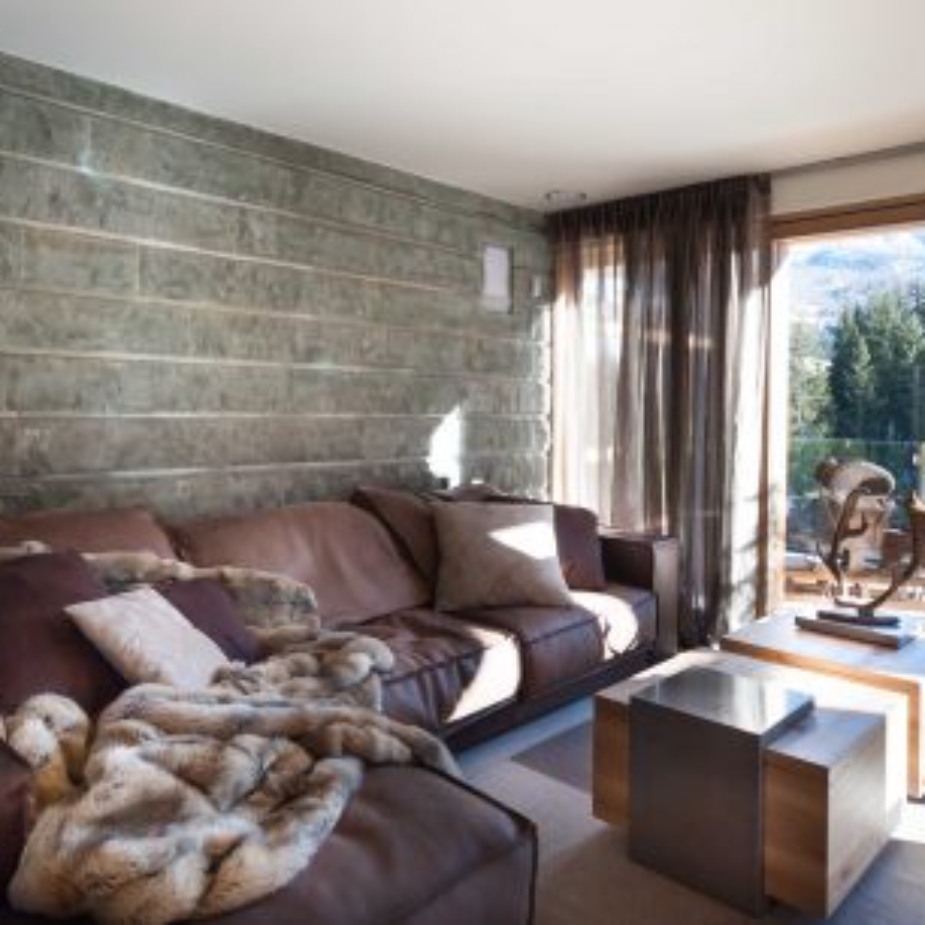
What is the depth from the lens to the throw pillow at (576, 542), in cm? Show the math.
Edges: (575, 506), (585, 590)
True size across the view ≈ 37.6 cm
Size in the image = √((585 − 575)² + (590 − 506)²) = 85 px
Focal length ≈ 820 px
Depth = focal length × true size ÷ size in the image = 820 × 37.6 ÷ 85 = 362.7 cm
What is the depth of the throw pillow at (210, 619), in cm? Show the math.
Edges: (172, 579), (256, 658)
True size across the view ≈ 32.7 cm
Size in the image = √((256 − 172)² + (658 − 579)²) = 115 px
Depth = focal length × true size ÷ size in the image = 820 × 32.7 ÷ 115 = 233.2 cm
